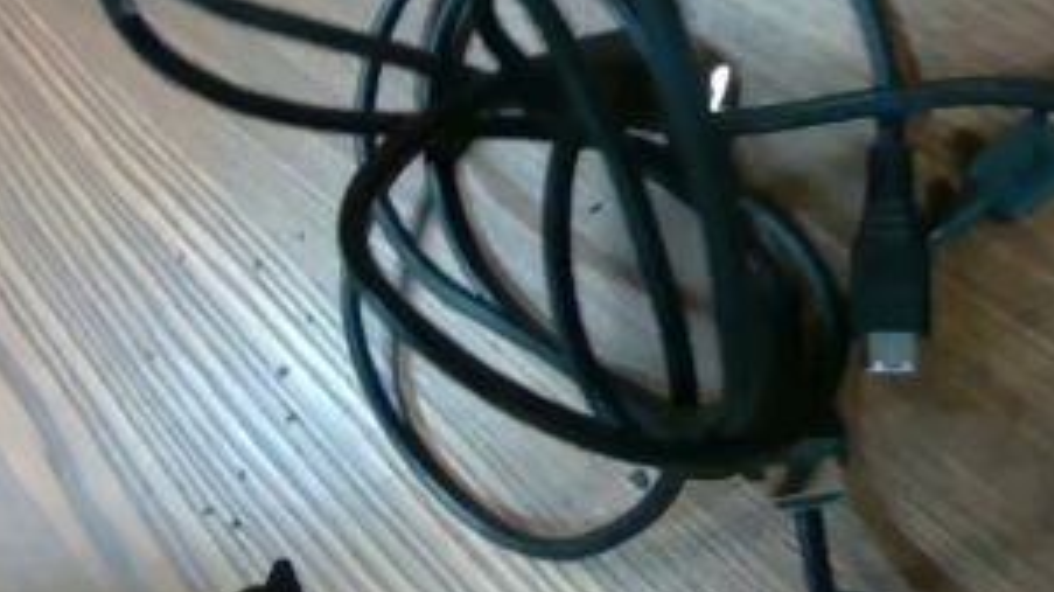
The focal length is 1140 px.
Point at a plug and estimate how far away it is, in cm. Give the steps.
Location: (891, 267)
Edges: (891, 127), (891, 373)
Apparent size = 373 - 127 = 246 px
Physical size ≈ 4.9 cm
Depth = focal length · physical size / apparent size = 1140 · 4.9 / 246 = 22.7 cm
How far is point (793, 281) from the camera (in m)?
0.24
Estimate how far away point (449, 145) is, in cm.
29.4
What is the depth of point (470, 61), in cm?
29.5
